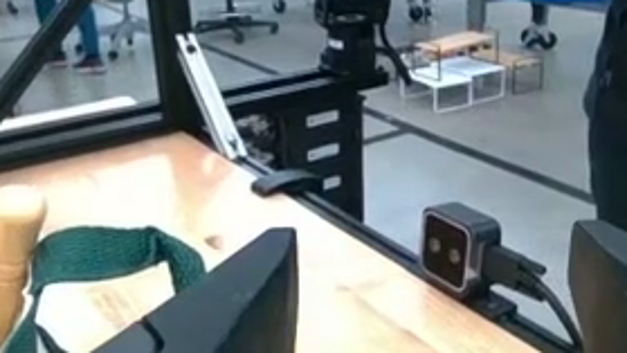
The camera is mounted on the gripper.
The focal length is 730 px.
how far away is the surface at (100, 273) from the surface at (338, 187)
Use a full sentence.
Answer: In the real scene, the surface at (338, 187) and the surface at (100, 273) are separated by 717 mm, point to point.
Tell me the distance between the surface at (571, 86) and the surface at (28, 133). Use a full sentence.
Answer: Measured point to point, the surface at (571, 86) and the surface at (28, 133) are 3500 mm apart.
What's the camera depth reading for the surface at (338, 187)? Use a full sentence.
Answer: The camera's distance to the surface at (338, 187) comes out to 943 mm.
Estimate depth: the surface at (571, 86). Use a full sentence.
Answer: The distance between the lens and the surface at (571, 86) is 3809 mm.
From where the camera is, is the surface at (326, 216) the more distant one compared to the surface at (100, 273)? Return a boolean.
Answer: true
